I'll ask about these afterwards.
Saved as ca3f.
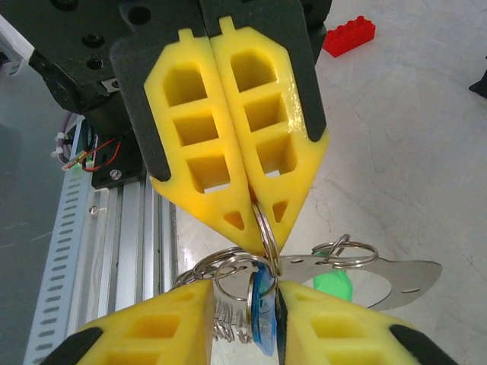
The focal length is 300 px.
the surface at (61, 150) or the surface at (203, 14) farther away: surface at (61, 150)
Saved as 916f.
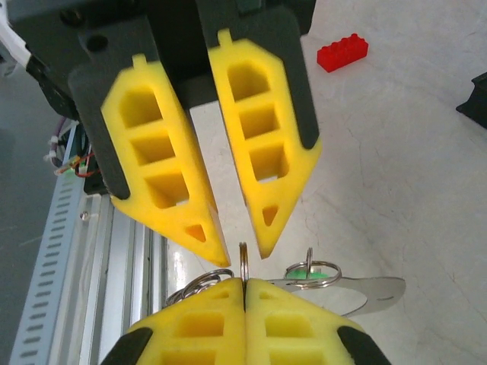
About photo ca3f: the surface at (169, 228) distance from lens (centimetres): 32.6
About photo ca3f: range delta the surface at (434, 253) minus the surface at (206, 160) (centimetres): 17.1
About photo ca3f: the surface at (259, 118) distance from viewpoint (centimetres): 8.7
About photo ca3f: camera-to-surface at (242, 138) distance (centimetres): 8.1
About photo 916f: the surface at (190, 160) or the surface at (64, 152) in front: surface at (190, 160)
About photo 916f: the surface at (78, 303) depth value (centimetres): 30.0
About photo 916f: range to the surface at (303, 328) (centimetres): 7.1
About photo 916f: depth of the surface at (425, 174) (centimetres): 31.0
